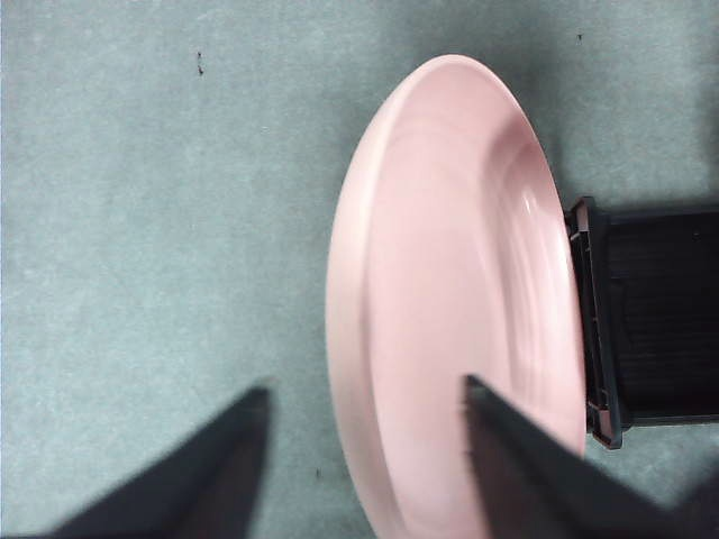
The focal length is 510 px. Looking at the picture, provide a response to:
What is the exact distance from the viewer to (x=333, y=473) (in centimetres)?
29.4

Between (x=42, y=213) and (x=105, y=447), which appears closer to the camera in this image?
(x=105, y=447)

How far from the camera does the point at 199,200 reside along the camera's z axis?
323 mm

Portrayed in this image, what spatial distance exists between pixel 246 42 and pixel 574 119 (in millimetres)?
210

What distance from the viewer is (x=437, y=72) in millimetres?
170

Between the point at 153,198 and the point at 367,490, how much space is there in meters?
0.27

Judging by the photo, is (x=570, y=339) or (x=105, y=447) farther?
(x=105, y=447)

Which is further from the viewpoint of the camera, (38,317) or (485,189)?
(38,317)

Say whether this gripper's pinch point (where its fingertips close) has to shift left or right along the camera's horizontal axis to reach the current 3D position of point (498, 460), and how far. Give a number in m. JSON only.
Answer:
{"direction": "right", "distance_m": 0.023}

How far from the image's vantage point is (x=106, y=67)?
0.34 m

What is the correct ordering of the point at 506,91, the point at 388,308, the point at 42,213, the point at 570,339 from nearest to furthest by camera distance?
the point at 388,308 → the point at 506,91 → the point at 570,339 → the point at 42,213

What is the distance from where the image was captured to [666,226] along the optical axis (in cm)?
27.6

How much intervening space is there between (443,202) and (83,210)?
249mm

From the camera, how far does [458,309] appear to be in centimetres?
21.4

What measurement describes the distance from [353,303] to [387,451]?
5.3 centimetres

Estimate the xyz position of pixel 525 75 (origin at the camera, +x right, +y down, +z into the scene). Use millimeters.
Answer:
(94, -116, 307)

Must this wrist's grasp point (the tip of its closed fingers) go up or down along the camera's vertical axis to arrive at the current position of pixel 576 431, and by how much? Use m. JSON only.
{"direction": "down", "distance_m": 0.043}

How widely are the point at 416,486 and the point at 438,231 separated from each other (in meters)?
0.10

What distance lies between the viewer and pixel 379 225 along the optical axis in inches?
6.23

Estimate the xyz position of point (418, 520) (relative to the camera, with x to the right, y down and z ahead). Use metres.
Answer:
(0.015, 0.072, 0.148)

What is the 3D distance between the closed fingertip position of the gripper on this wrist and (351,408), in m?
0.009

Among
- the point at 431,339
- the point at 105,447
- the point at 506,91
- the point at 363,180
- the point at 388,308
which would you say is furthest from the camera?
the point at 105,447

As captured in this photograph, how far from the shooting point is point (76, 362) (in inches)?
12.62

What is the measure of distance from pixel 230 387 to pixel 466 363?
6.26 inches

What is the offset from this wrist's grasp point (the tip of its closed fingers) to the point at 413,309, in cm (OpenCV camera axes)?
(1.5, -1.6, 5.7)

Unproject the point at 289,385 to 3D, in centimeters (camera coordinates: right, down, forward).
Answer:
(-4.7, 6.9, 30.3)

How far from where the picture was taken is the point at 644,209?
0.947 ft
